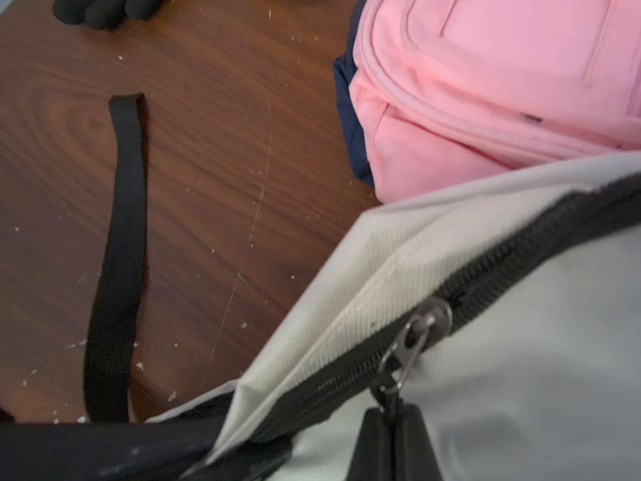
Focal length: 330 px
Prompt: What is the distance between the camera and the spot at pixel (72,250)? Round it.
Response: 0.30 meters

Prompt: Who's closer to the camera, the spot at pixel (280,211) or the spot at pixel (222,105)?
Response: The spot at pixel (280,211)

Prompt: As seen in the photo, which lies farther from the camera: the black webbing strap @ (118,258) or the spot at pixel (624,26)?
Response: The black webbing strap @ (118,258)

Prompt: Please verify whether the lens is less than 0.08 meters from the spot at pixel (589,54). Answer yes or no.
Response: No

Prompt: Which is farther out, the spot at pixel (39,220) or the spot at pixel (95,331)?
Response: The spot at pixel (39,220)

